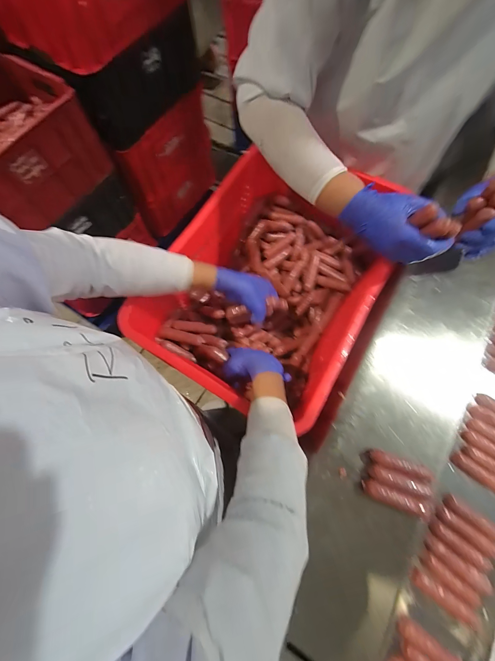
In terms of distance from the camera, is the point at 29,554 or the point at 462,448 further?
the point at 462,448

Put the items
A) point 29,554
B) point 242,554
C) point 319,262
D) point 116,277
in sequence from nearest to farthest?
point 29,554 → point 242,554 → point 116,277 → point 319,262

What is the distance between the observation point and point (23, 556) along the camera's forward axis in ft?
0.359

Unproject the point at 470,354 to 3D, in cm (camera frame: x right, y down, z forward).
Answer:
(38.4, 4.1, 46.9)

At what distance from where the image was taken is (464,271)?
49.5cm

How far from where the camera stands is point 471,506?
414mm

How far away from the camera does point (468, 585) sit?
0.382m

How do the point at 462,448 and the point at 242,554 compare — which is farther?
the point at 462,448

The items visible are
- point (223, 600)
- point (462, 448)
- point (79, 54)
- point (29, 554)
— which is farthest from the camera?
point (79, 54)

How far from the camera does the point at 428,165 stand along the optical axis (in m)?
0.537

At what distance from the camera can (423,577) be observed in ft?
1.258

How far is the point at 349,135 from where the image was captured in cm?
48.6

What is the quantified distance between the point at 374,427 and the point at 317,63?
53.6cm

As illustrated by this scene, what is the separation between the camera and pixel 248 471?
0.279 meters

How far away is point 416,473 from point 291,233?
0.538m

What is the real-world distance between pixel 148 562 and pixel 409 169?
2.274 ft

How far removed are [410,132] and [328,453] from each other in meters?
0.562

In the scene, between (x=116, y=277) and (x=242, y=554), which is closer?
(x=242, y=554)

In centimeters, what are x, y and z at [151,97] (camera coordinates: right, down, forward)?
(-37.8, -91.8, 107.4)

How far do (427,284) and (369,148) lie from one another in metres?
0.274

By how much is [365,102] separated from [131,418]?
1.885ft

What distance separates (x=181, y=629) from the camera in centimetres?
15.9

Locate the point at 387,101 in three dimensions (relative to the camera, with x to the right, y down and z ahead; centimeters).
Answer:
(22.7, -37.2, 44.2)
